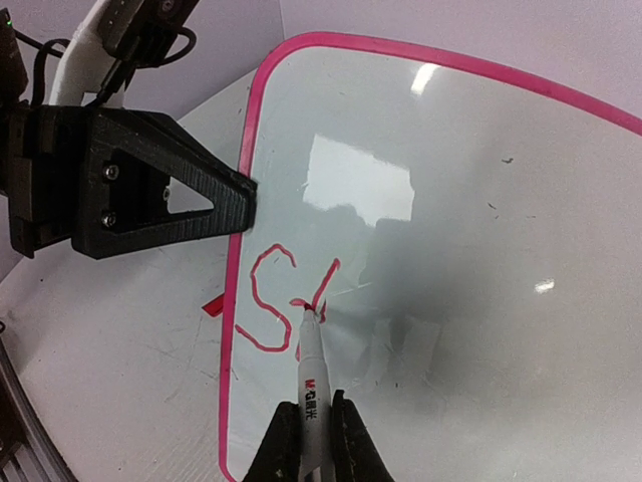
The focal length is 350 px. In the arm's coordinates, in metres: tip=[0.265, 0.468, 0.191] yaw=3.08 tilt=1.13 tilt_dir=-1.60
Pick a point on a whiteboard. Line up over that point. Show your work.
Whiteboard: at (482, 201)
Spot straight below the gripper: (337, 449)
Offset right in the image ≈ 0.061 m
Offset up in the image ≈ 0.063 m
Image right, in the arm's axes = (cos(yaw), sin(yaw)) = (cos(3.08), sin(3.08)) = (-0.998, 0.062)
Image up, in the arm's axes = (-sin(yaw), cos(yaw)) = (-0.062, -0.998)
Move = offset right × image right + offset up × image up = 0.061 × (-0.998, 0.062) + 0.063 × (-0.062, -0.998) = (-0.065, -0.059) m
Goal = tip + move = (0.265, 0.468) + (-0.065, -0.059) = (0.200, 0.409) m
Length of the move = √((-0.065)² + (-0.059)²) = 0.088 m
Lined up before moving (within 0.02 m)? 0.088 ≥ 0.02, so no
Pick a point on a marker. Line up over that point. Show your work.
Marker: at (313, 367)
Spot straight below the gripper: (337, 449)
Offset right in the image ≈ -0.002 m
Offset up in the image ≈ 0.013 m
Image right, in the arm's axes = (cos(yaw), sin(yaw)) = (cos(3.08), sin(3.08)) = (-0.998, 0.062)
Image up, in the arm's axes = (-sin(yaw), cos(yaw)) = (-0.062, -0.998)
Move = offset right × image right + offset up × image up = -0.002 × (-0.998, 0.062) + 0.013 × (-0.062, -0.998) = (0.001, -0.013) m
Goal = tip + move = (0.265, 0.468) + (0.001, -0.013) = (0.266, 0.455) m
Length of the move = √(0.001² + (-0.013)²) = 0.013 m
Lined up before moving (within 0.02 m)? 0.013 < 0.02, so yes
